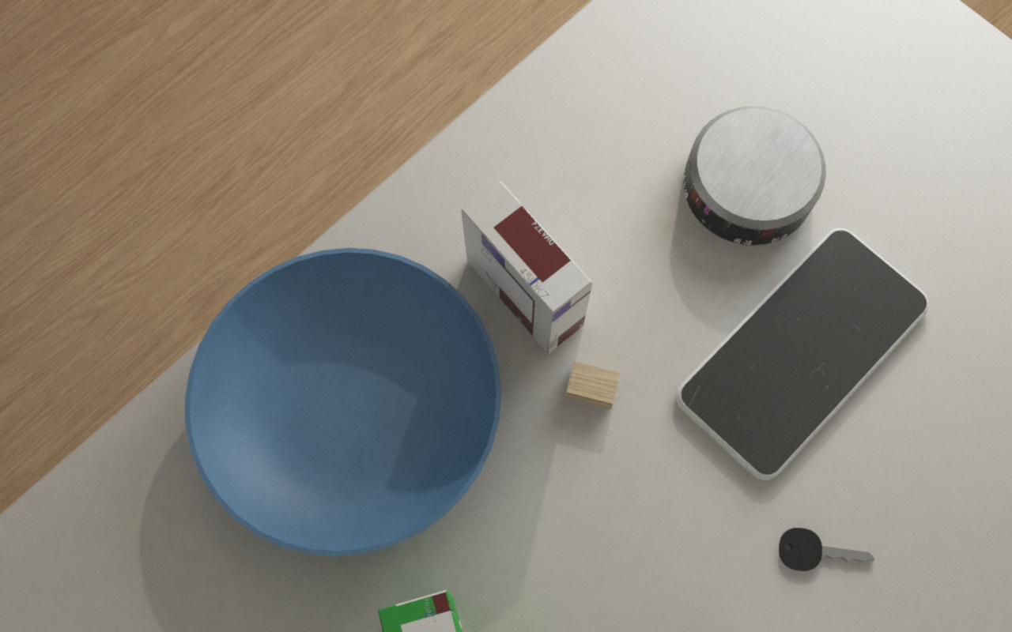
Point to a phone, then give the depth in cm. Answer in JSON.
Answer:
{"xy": [802, 353], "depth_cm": 64.2}

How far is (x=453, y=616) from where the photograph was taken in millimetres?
541

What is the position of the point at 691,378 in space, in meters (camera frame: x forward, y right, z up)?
(0.638, 0.113, -0.038)

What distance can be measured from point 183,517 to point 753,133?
419 mm

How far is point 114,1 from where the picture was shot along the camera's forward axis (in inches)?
59.90

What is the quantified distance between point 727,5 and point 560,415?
12.40 inches

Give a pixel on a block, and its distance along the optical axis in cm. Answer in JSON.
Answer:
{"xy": [592, 385], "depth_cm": 63.0}

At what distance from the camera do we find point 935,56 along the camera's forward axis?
0.71 metres

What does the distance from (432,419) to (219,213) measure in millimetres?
876

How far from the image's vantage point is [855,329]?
647 mm

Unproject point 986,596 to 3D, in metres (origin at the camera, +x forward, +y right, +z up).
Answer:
(0.605, 0.277, -0.162)

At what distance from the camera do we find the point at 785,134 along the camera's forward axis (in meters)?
0.66

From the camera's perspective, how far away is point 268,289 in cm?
63.5

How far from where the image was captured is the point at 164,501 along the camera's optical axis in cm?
62.5

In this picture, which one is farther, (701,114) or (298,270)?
(701,114)

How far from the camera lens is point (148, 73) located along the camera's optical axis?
148.4 cm

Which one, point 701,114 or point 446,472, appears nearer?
point 446,472

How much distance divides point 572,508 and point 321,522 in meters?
0.15

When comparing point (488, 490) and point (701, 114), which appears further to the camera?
point (701, 114)
